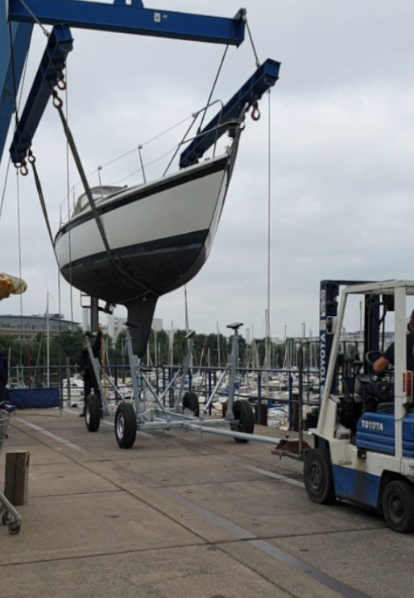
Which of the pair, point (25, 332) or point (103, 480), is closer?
point (103, 480)

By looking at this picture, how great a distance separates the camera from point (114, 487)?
8.39 meters

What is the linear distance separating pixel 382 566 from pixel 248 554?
1.03 m

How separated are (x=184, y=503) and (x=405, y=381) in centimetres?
276

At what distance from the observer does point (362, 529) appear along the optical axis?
6.48m

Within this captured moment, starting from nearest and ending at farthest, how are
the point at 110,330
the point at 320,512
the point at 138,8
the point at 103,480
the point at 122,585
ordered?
the point at 122,585
the point at 320,512
the point at 103,480
the point at 138,8
the point at 110,330

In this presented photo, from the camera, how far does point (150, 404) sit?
14.5 m

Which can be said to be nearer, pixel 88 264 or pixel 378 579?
pixel 378 579

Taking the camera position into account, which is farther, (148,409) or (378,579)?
(148,409)

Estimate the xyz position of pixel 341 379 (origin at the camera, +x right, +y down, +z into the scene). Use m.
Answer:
(1.45, 0.87, 7.68)

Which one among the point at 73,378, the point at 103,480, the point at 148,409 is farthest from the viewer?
the point at 73,378

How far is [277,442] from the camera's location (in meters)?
9.26

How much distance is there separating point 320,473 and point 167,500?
167 cm

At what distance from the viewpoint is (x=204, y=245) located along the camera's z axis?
12.4 meters

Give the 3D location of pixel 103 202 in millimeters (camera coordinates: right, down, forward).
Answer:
(-1967, -1829, 13578)

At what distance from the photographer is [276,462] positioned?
403 inches

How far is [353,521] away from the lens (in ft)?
22.1

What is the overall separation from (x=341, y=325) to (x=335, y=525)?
198cm

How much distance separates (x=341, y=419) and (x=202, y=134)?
272 inches

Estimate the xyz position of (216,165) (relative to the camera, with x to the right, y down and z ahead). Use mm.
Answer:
(152, -2182, 11695)

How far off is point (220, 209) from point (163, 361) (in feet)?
73.7

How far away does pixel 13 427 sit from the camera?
14836mm

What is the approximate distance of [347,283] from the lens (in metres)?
8.43
